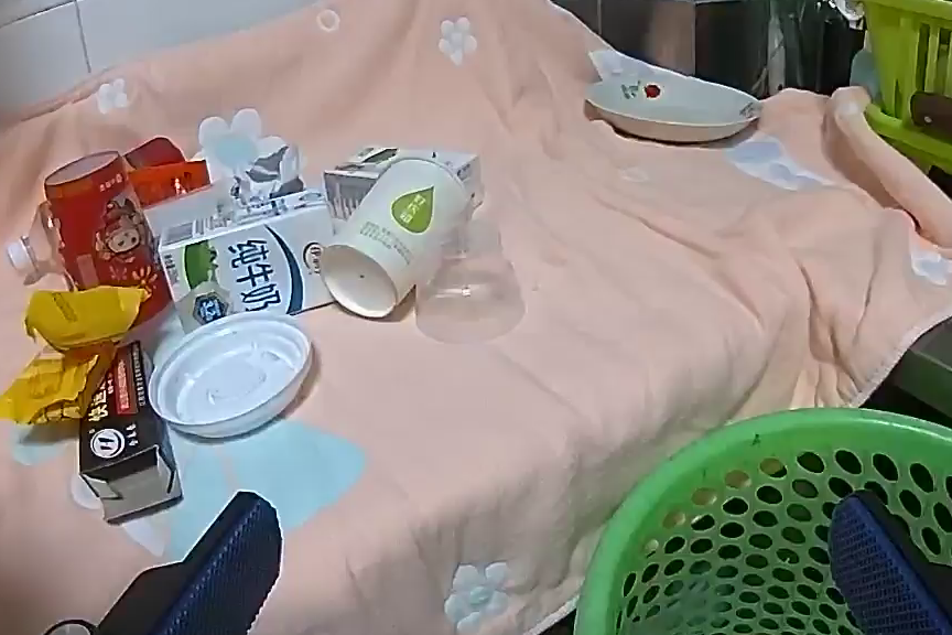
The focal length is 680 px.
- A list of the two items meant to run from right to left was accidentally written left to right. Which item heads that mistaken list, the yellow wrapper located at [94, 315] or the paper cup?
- the yellow wrapper
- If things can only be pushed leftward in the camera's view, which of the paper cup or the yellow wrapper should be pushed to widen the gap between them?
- the yellow wrapper
